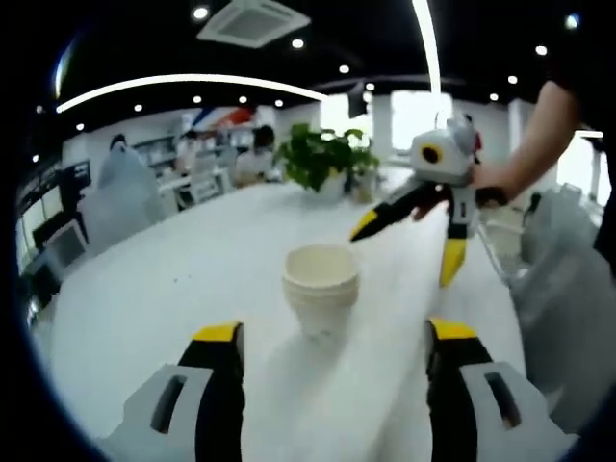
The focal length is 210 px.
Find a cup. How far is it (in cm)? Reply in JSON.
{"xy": [321, 273], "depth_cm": 21.4}
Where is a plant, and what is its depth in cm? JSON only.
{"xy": [313, 156], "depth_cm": 62.9}
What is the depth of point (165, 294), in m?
0.292
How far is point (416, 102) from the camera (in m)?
3.977
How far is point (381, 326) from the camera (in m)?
0.246
